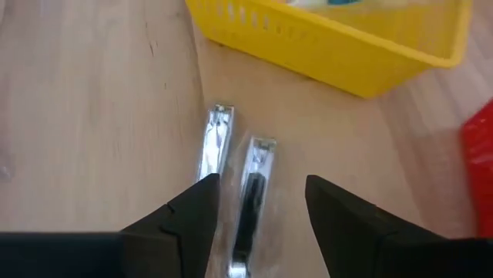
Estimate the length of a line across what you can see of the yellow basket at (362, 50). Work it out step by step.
Real span ≈ 12.5 cm
Opposite edges: (233, 48), (464, 48)
Apparent span = 464 − 233 = 231 px
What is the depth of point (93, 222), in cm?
13.8
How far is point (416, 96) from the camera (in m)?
0.170
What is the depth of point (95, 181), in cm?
14.6
